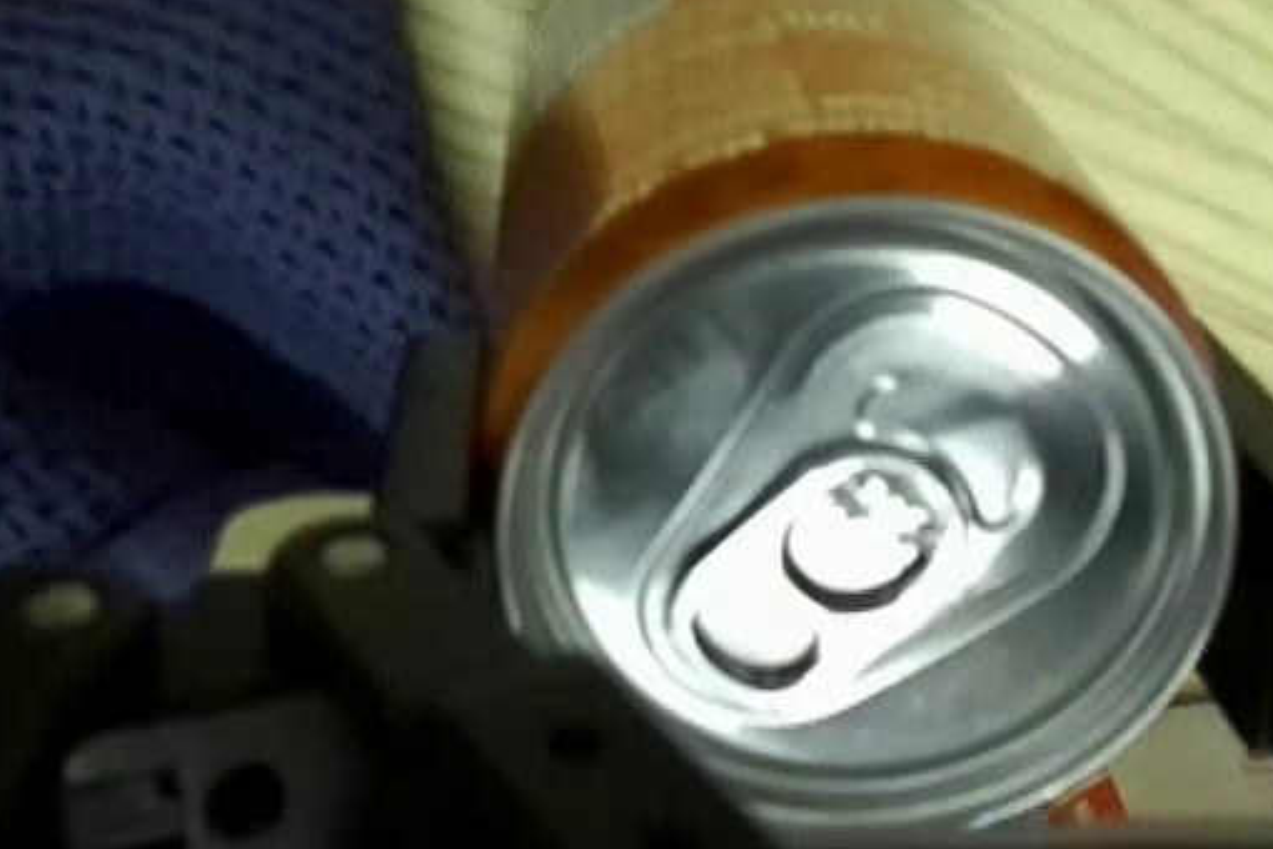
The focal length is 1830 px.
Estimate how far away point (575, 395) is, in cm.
13.2
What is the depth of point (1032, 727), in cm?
13.7
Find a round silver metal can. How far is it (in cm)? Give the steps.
Position in the image: (864, 508)
Opposite edges: (614, 295), (1156, 712)
Apparent span = √((1156 − 614)² + (712 − 295)²) = 684 px
Actual span ≈ 5.2 cm
Distance = focal length × actual span ÷ apparent span = 1830 × 5.2 ÷ 684 = 13.9 cm
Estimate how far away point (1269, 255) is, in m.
0.234
